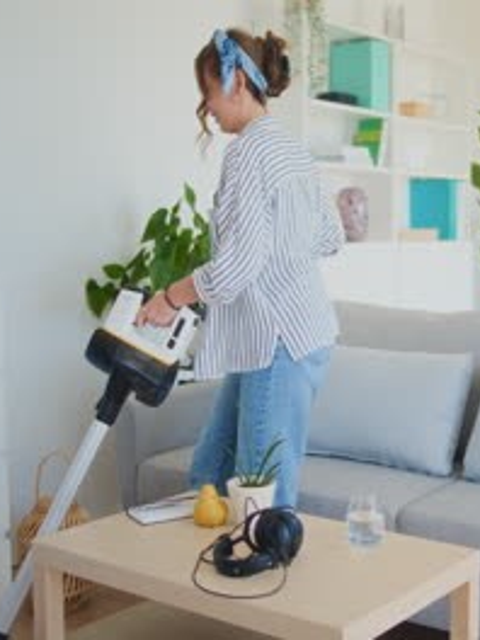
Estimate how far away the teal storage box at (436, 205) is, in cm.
566.8
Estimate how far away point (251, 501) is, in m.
2.193
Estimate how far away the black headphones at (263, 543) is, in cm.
197.7
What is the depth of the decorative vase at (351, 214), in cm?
470.5
